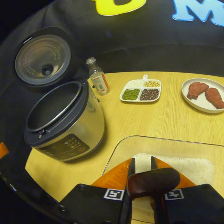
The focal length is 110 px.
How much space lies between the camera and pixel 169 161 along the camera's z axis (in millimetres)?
206

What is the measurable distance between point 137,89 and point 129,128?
201 mm

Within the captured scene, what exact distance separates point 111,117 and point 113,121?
2.3 cm

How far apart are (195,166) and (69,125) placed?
28.2 cm

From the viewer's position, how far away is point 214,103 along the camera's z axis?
25.8 centimetres

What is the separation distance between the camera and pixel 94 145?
279 millimetres

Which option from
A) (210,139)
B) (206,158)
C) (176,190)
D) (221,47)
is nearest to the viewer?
(176,190)

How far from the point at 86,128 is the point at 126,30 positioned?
1.895 feet

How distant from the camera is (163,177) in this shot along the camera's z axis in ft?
0.212

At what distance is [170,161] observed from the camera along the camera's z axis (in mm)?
204

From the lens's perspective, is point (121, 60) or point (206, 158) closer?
point (206, 158)

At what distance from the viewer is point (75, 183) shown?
0.815 feet

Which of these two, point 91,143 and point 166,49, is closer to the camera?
point 91,143

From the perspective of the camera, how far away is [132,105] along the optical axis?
0.397 meters

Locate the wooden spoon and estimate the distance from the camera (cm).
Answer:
(153,183), 6.1 cm

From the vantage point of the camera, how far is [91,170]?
269 mm

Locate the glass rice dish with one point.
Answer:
[219,152]

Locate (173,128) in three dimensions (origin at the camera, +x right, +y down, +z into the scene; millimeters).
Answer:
(168, 52, 274)

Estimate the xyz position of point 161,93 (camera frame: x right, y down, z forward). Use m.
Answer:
(0.186, -0.081, 0.394)
